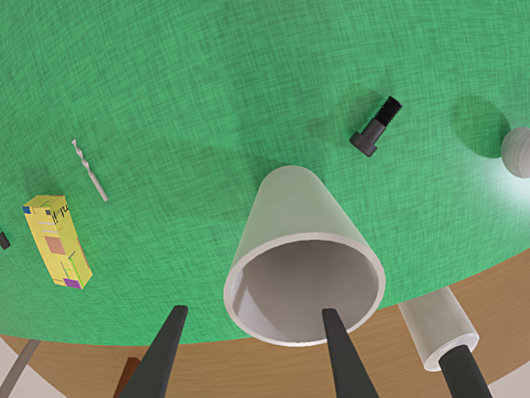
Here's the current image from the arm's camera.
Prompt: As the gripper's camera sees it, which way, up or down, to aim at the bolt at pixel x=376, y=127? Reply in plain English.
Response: In the picture, up.

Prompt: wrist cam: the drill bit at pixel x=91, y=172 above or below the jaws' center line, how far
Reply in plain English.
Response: A correction of 40 mm up.

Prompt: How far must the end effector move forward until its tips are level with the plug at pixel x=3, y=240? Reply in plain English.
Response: I'd say 91 mm.

